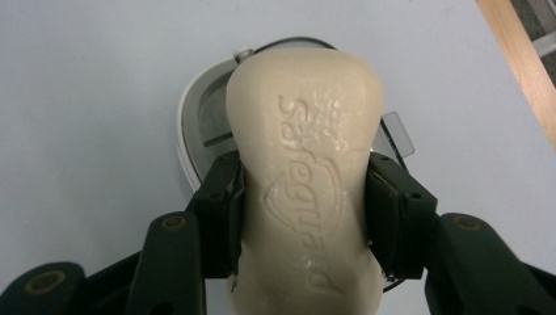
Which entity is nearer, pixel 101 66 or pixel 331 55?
pixel 331 55

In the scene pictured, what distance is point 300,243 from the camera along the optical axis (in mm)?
80

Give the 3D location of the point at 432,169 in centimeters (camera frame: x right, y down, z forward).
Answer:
(10.8, 0.9, 19.9)

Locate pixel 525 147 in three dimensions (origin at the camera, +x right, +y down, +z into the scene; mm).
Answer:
(190, -7, 217)

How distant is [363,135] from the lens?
0.275 feet

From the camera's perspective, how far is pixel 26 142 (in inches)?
5.89

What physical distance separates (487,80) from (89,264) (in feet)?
0.96

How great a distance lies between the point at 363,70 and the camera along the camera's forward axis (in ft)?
0.27

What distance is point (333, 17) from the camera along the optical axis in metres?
0.20

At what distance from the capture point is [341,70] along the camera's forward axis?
0.08 metres

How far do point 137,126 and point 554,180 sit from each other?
11.85 inches

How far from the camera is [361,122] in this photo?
0.08 m

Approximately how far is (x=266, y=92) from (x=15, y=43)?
0.16 m

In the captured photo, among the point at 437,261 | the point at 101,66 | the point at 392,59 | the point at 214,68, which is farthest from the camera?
the point at 392,59

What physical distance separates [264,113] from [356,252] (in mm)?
47

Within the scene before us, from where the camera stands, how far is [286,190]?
8.0 cm

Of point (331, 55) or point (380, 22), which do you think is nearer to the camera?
point (331, 55)

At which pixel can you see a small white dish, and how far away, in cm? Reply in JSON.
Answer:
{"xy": [197, 124], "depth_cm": 11.6}
